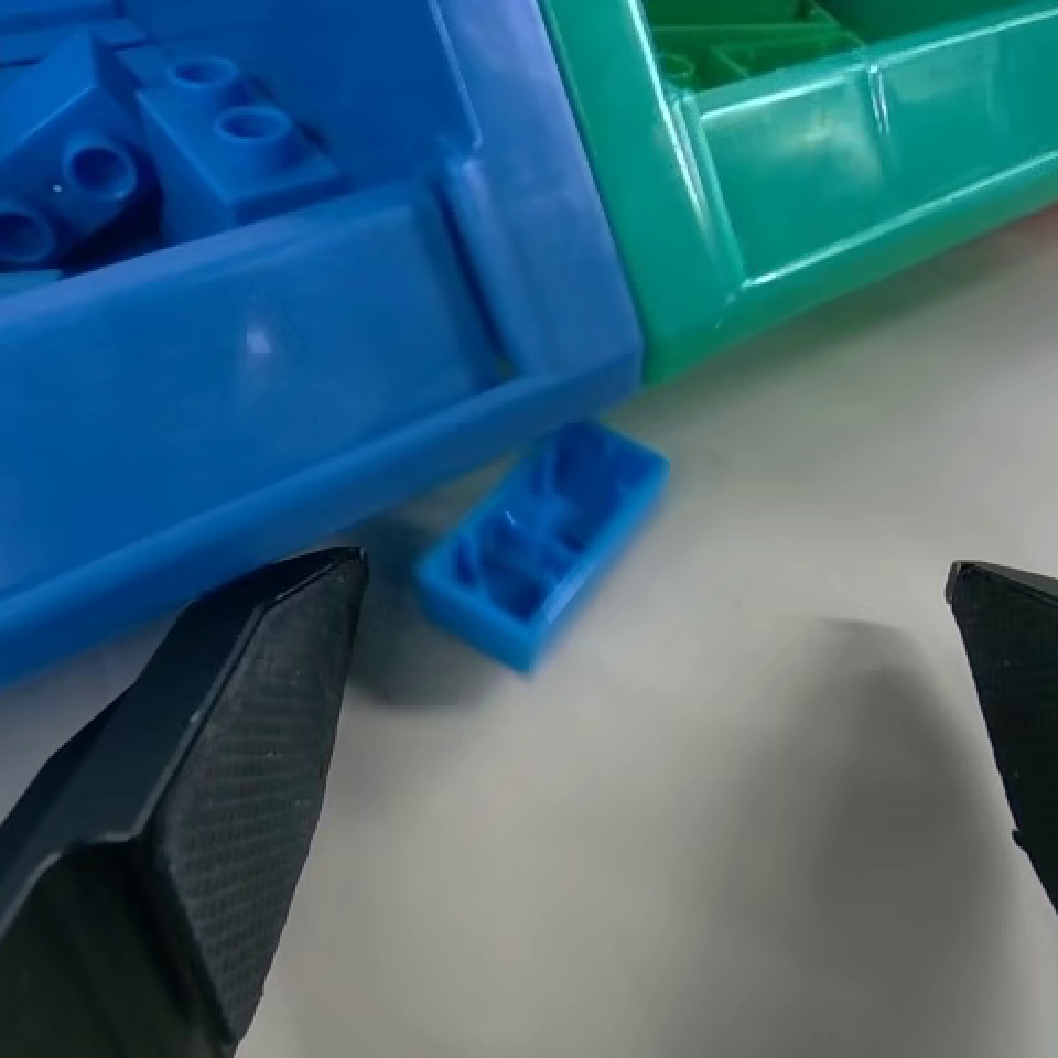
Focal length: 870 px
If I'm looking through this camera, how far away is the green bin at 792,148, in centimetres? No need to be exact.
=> 9 centimetres
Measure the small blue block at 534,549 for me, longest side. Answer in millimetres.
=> 30 millimetres
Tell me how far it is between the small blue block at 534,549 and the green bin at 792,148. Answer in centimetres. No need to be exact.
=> 5 centimetres
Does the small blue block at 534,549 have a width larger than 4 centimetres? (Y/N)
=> N
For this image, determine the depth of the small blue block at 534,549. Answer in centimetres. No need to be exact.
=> 10 centimetres
